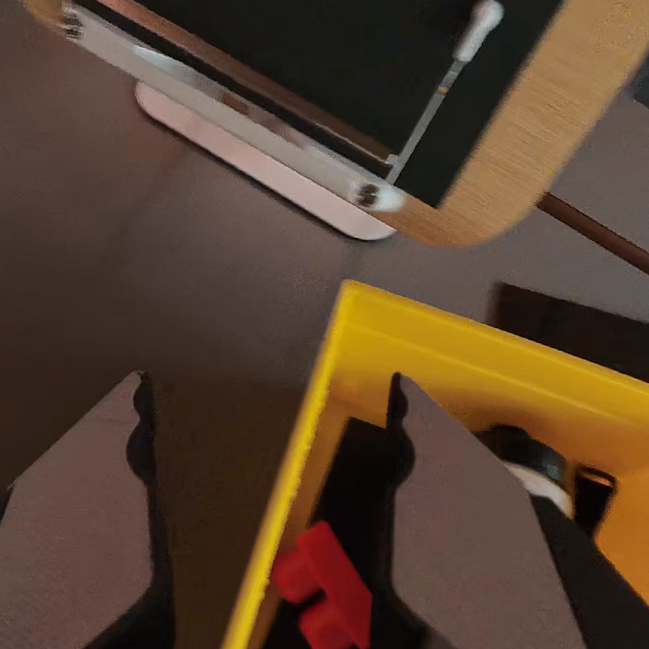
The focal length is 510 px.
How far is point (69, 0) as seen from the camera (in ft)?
1.057

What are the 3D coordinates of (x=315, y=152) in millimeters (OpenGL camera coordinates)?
(-8, 87, -298)

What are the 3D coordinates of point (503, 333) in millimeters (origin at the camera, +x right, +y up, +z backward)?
(83, -8, -258)

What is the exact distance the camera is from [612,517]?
303mm

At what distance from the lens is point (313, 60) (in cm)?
29.9

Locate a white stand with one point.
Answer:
(257,162)

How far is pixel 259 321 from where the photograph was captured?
1.148ft

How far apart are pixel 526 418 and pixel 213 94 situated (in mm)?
248

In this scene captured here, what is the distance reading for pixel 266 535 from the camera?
18.6 centimetres

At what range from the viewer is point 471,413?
0.306 meters

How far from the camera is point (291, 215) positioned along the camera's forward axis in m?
0.400

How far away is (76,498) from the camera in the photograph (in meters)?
0.080

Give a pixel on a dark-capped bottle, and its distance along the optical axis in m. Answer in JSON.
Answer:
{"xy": [528, 454], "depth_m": 0.265}

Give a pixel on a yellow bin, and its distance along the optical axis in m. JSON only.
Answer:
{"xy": [522, 368], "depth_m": 0.266}
